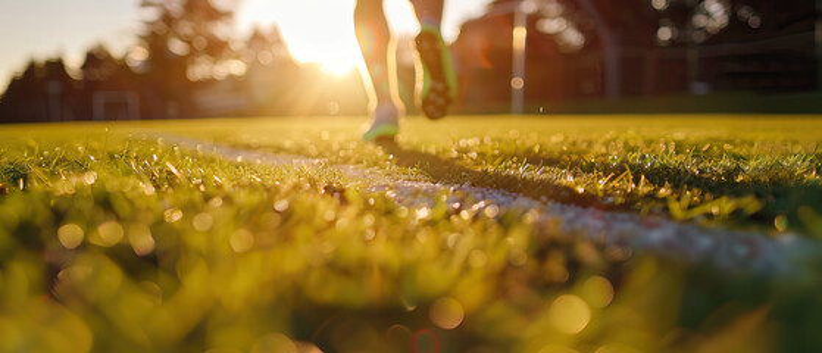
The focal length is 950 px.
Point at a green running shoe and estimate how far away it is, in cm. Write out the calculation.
Pixel: (434, 74)
Endpoints: (430, 25), (438, 118)
Size in pixels = sqrt((438 - 430)**2 + (118 - 25)**2) = 93 px
Actual size ~ 27.0 cm
Distance from the camera = focal length * actual size / size in pixels = 950 * 27.0 / 93 = 275.8 cm
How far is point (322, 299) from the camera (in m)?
1.173
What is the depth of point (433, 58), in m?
2.719
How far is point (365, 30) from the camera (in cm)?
286.3
